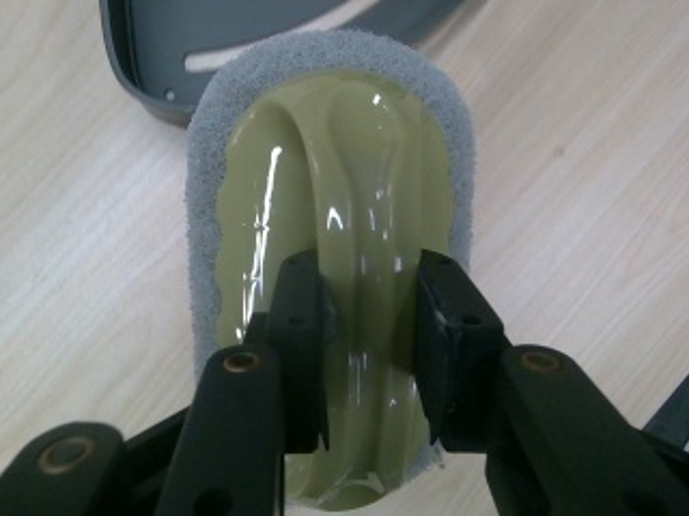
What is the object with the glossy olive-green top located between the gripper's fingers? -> A scrubbing sponge with a handle
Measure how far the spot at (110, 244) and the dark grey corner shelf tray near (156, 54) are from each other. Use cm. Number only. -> 8.6
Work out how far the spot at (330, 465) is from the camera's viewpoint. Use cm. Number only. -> 10.1
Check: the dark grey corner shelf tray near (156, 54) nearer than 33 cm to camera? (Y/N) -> Y
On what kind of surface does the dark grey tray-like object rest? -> A light wood-grain surface
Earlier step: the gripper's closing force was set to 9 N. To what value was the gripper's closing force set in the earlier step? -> 9 N
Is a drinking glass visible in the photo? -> No
